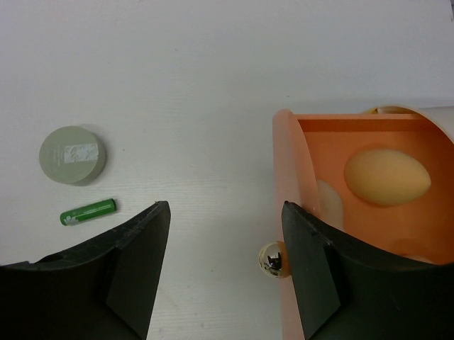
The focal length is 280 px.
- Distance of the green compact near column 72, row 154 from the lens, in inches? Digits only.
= 13.9
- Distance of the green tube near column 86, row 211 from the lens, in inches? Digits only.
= 14.0
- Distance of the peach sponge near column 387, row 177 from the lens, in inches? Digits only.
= 7.1
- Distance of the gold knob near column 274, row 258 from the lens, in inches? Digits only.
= 6.6
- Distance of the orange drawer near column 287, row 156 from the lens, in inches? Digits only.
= 6.8
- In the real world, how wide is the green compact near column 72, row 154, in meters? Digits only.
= 0.080
